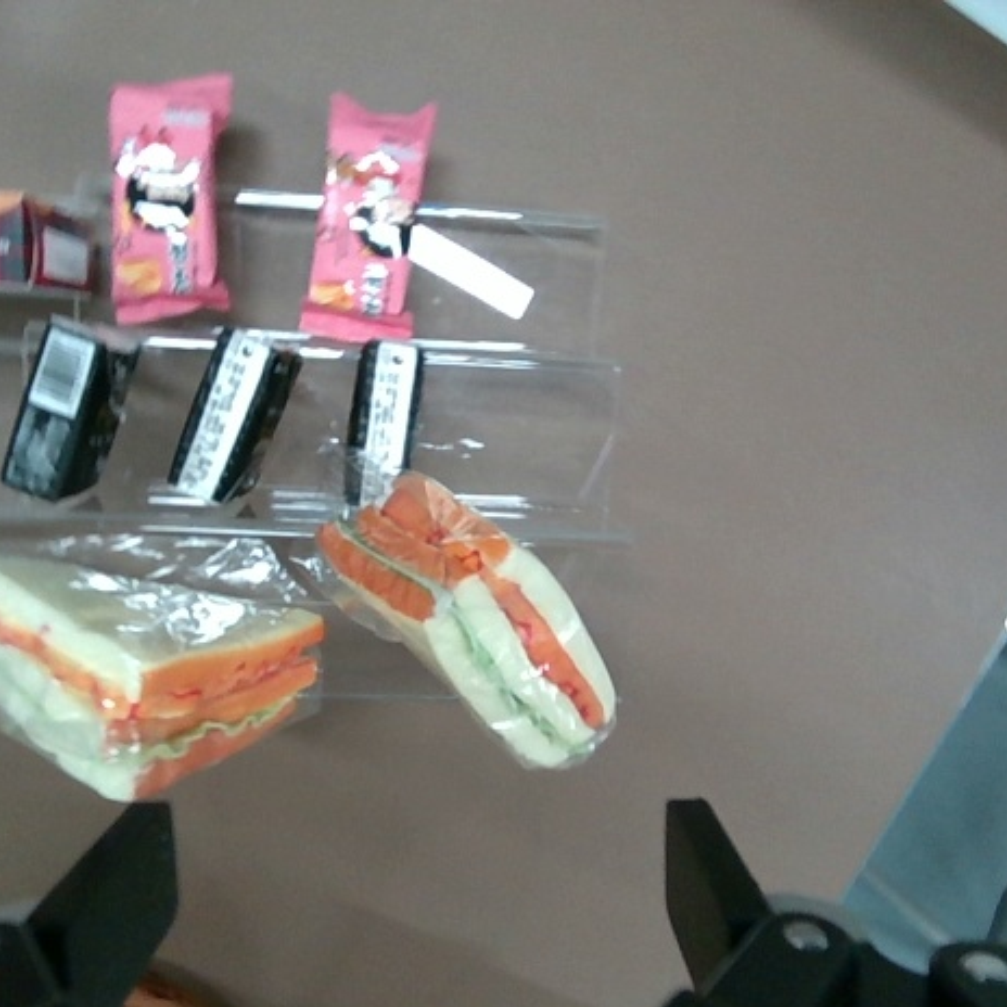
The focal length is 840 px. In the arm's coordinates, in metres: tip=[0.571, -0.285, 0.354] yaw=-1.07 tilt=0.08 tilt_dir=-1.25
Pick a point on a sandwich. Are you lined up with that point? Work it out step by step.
Sandwich: pixel (472, 617)
Spot straight below the gripper: (422, 639)
Offset right in the image ≈ 0.016 m
Offset up in the image ≈ 0.006 m
Image right, in the arm's axes = (cos(yaw), sin(yaw)) = (cos(-1.07), sin(-1.07)) = (0.480, -0.877)
Image up, in the arm's axes = (-sin(yaw), cos(yaw)) = (0.877, 0.480)
Move = offset right × image right + offset up × image up = 0.016 × (0.480, -0.877) + 0.006 × (0.877, 0.480) = (0.013, -0.011) m
Target = tip + move = (0.571, -0.285) + (0.013, -0.011) = (0.584, -0.296) m
Length of the move = √(0.013² + (-0.011)²) = 0.017 m
Lined up (within 0.02 m)? 0.017 < 0.02, so yes
